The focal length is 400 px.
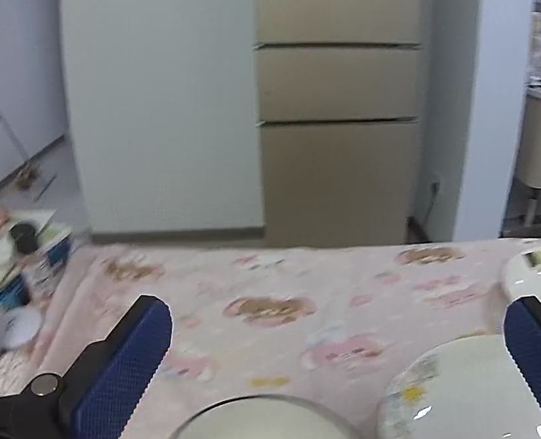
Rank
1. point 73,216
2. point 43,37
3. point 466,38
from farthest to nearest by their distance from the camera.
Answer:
1. point 43,37
2. point 73,216
3. point 466,38

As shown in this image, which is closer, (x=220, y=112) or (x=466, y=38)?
(x=466, y=38)

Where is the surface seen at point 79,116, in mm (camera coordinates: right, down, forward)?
(-938, -461, 1740)

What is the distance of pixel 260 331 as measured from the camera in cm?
42.4

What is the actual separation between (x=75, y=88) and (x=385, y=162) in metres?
1.435

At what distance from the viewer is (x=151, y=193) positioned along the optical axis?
76.37 inches

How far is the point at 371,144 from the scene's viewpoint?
50.68 inches

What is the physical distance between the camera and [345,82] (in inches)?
46.92

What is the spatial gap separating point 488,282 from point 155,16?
5.393 feet

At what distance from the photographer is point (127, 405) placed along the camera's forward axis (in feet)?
0.285

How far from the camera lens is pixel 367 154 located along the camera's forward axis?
1304mm

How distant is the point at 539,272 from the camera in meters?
0.450

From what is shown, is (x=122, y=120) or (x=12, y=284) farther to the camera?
(x=122, y=120)

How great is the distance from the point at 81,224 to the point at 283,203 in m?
1.450

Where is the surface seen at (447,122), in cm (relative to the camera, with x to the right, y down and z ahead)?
(73.4, -40.3, 153.0)

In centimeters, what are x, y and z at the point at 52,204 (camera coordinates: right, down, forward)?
(-150.9, -7.0, 247.6)

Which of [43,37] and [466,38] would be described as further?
[43,37]

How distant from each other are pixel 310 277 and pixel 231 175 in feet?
4.733

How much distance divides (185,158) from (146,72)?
44.0 cm

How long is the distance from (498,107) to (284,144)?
2.709ft

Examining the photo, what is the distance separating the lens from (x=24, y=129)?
2.901m

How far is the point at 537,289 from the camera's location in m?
0.431

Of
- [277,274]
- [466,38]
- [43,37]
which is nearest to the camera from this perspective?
[277,274]
